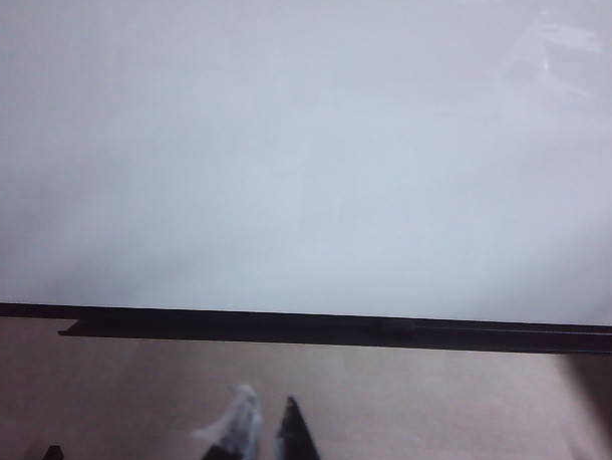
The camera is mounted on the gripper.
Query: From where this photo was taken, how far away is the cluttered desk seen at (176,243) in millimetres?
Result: No cluttered desk in view, so I can't say.
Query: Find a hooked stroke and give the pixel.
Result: There isn't a hooked stroke in this view.
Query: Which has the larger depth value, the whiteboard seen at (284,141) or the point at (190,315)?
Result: the point at (190,315)
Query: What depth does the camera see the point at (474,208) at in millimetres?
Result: approximately 383 millimetres
